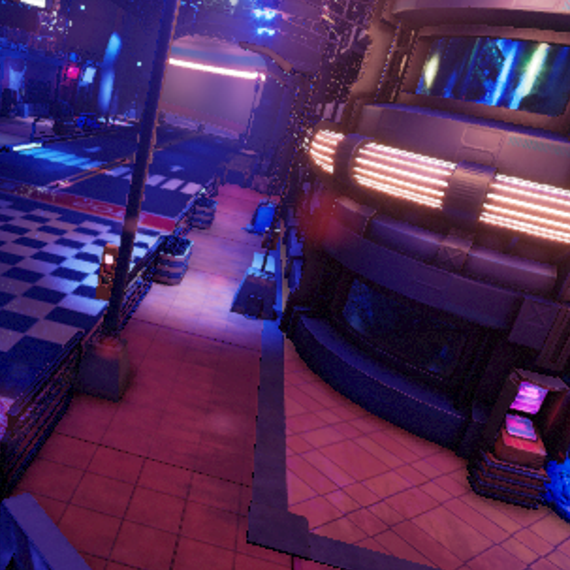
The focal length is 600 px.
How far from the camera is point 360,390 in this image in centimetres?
1201

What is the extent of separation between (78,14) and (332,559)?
71492 millimetres

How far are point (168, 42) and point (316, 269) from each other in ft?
23.4

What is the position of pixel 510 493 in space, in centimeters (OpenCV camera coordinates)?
(339, 328, 1007)

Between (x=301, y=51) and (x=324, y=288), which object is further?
(x=301, y=51)

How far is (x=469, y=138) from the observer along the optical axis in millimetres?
10551

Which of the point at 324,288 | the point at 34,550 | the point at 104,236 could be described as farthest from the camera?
the point at 104,236

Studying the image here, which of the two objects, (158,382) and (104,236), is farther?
(104,236)

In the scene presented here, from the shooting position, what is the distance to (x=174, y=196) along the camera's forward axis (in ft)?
96.1

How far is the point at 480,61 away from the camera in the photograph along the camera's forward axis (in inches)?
440

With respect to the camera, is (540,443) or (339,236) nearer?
(540,443)

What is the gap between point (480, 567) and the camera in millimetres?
8385

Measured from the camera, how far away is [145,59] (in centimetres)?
6881

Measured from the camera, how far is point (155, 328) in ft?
42.0

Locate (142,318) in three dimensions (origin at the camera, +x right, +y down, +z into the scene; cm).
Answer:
(-324, 77, 1308)

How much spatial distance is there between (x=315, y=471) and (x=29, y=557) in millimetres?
5040

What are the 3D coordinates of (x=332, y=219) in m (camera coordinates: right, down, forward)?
(0.88, -1.38, 13.37)

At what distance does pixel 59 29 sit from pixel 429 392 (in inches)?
2609

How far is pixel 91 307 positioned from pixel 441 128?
26.4 feet

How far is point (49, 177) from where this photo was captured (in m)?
26.1

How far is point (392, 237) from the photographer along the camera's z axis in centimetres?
1186

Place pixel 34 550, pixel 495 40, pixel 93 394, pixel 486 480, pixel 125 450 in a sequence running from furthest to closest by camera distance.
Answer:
1. pixel 495 40
2. pixel 486 480
3. pixel 93 394
4. pixel 125 450
5. pixel 34 550

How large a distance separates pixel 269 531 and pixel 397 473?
311 centimetres
